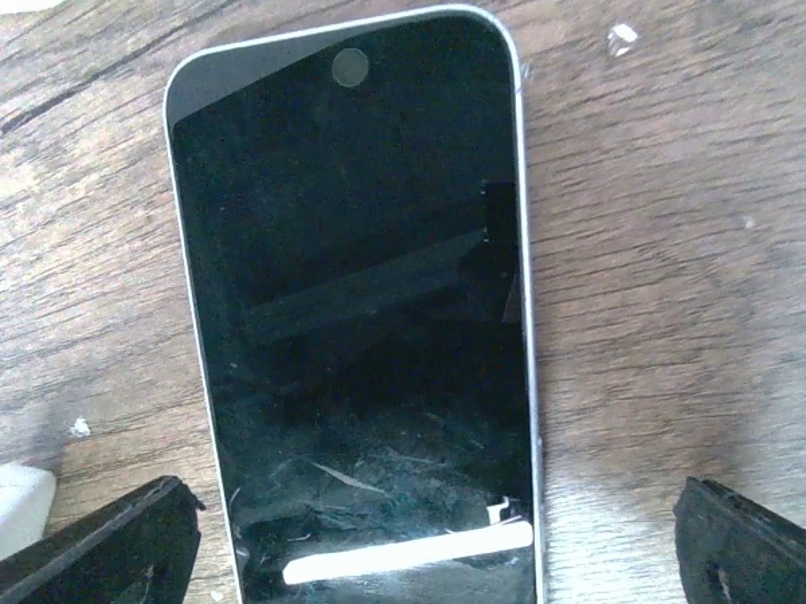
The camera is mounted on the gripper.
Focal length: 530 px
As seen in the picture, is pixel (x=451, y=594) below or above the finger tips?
below

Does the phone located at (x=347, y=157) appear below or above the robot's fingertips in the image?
above

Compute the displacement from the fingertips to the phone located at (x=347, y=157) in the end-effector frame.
left by 1.7 centimetres / up by 5.8 centimetres / forward by 3.0 centimetres

